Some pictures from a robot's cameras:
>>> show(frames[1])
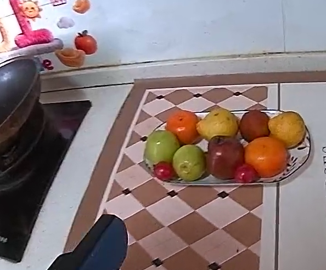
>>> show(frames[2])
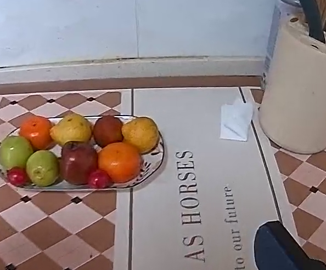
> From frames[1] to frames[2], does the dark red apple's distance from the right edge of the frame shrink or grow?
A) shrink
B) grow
B)
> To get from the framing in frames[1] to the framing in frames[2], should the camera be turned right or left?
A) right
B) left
A)
